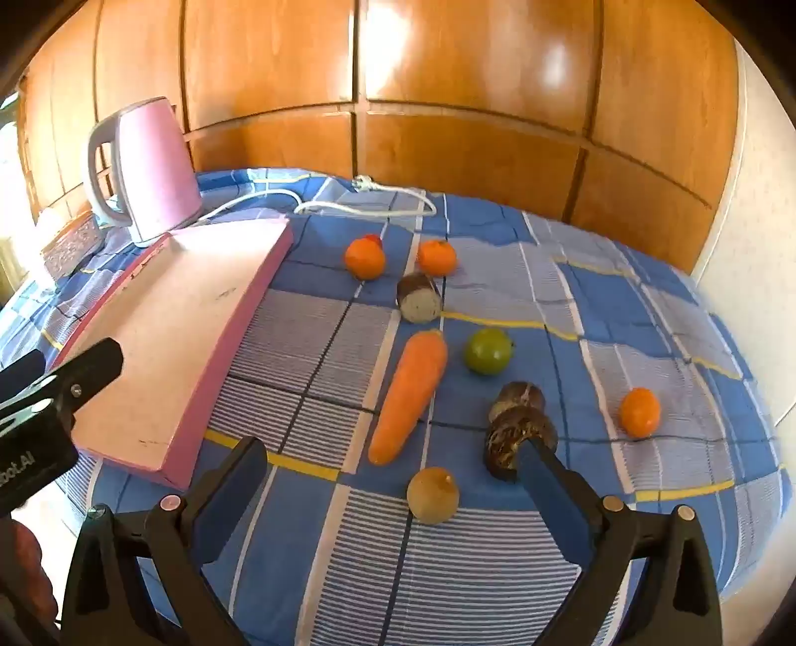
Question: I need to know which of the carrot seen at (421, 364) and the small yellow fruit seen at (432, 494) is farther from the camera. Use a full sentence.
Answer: Out of the carrot seen at (421, 364) and the small yellow fruit seen at (432, 494), the one further from the camera is the carrot.

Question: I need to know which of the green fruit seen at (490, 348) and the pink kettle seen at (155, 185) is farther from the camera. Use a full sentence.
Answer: Out of the green fruit seen at (490, 348) and the pink kettle seen at (155, 185), the one further from the camera is the pink kettle.

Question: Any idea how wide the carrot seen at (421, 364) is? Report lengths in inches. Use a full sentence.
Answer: The true width of the carrot seen at (421, 364) is 0.9 inches.

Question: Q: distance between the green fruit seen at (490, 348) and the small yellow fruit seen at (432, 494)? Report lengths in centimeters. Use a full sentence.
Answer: The small yellow fruit seen at (432, 494) lies at a distance from the green fruit seen at (490, 348) of about 10.3 centimeters.

